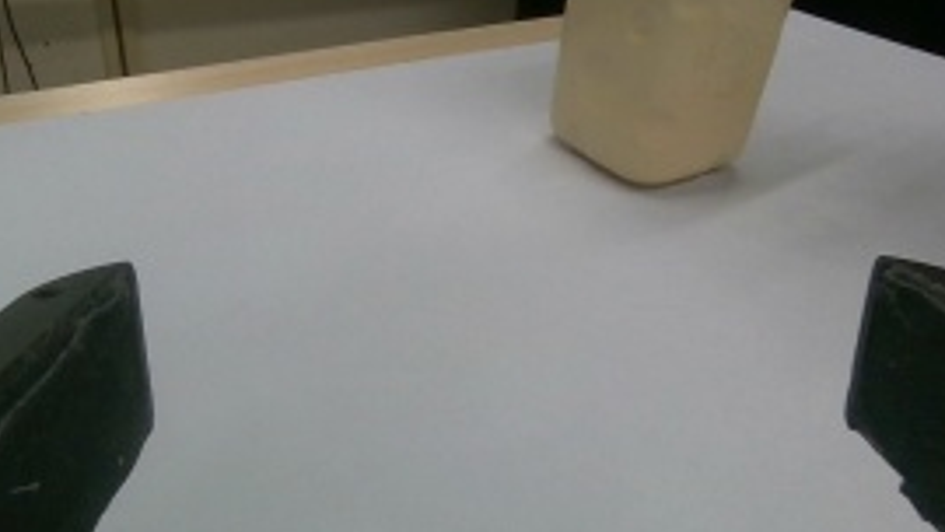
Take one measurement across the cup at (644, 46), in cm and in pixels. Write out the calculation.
Actual size ≈ 9.6 cm
Endpoints: (563, 26), (763, 76)
Size in pixels = √((763 − 563)² + (76 − 26)²) = 206 px
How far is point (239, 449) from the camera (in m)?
0.219
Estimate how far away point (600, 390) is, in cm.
24.9
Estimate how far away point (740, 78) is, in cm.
35.0
